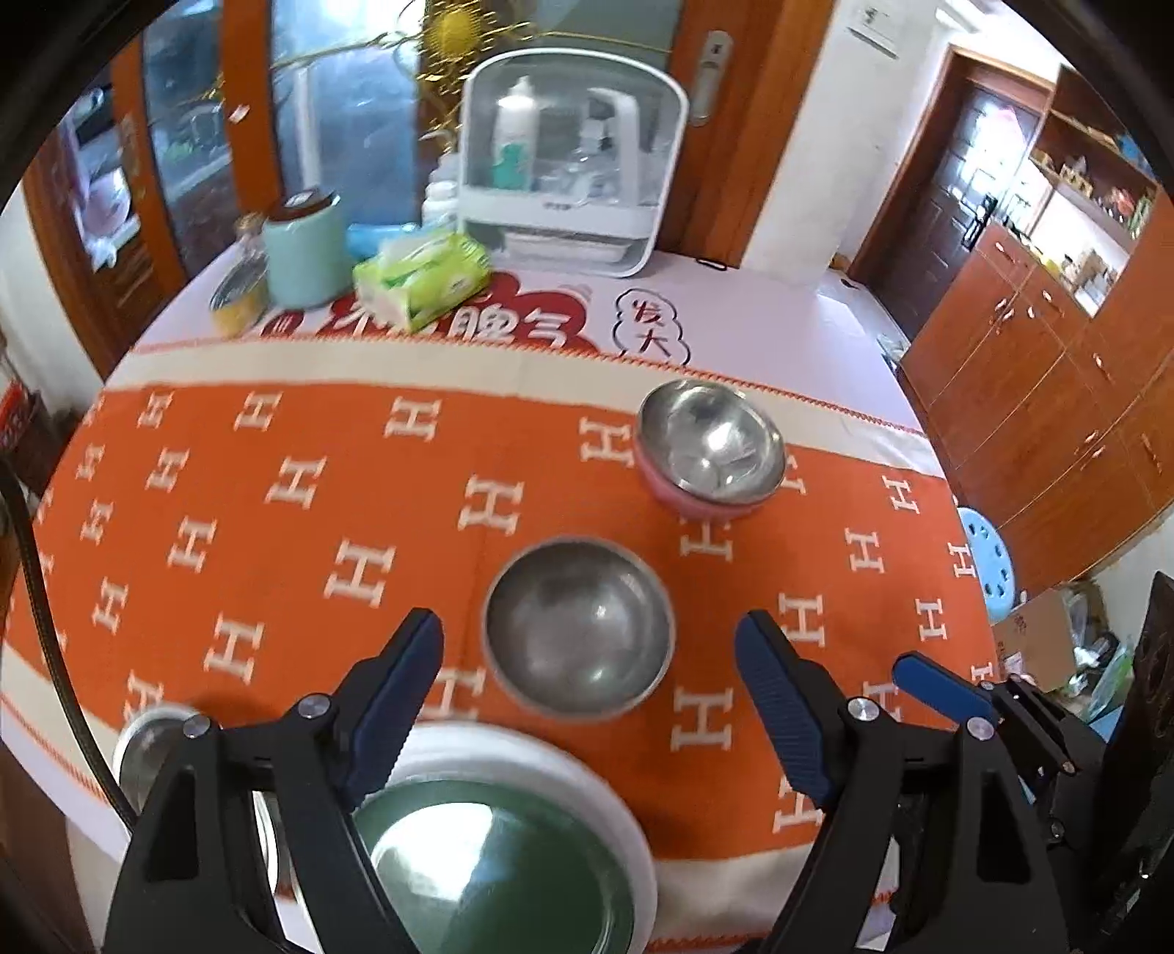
**Between saying the mint canister is on the photo's right and saying it is on the photo's left, which is accurate, the second or the first?**
the second

**Does the mint canister lie within pixel columns width / 2 to width?**
no

